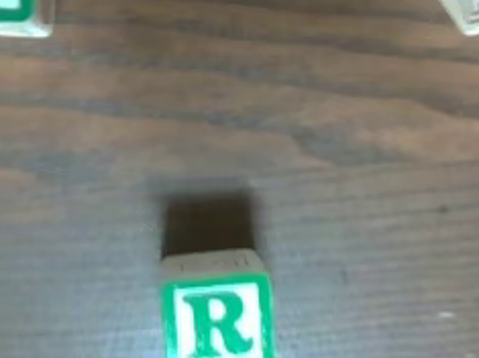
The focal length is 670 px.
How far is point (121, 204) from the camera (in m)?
0.20
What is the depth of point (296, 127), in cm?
20.8
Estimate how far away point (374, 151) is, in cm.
21.3
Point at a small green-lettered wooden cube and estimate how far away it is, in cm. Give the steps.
Pixel: (215, 281)
Endpoints: (164, 314), (272, 314)
Apparent size = 272 − 164 = 108 px
True size ≈ 2.9 cm
Depth = focal length × true size / apparent size = 670 × 2.9 / 108 = 18.0 cm
